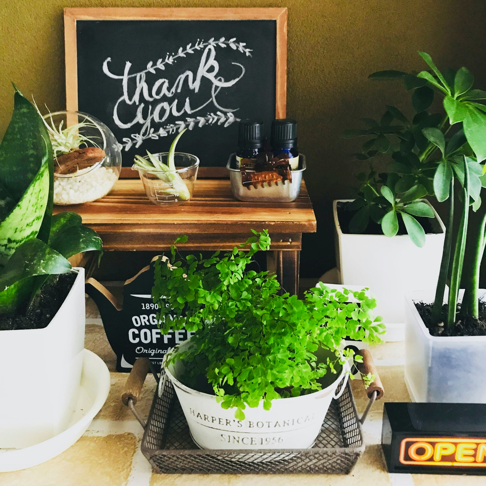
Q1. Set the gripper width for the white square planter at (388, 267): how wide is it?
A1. 10.6 cm

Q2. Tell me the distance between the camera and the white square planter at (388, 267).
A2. 72.0 cm

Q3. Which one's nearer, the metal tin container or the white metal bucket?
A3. the white metal bucket

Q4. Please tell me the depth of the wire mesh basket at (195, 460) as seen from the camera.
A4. 58.4 cm

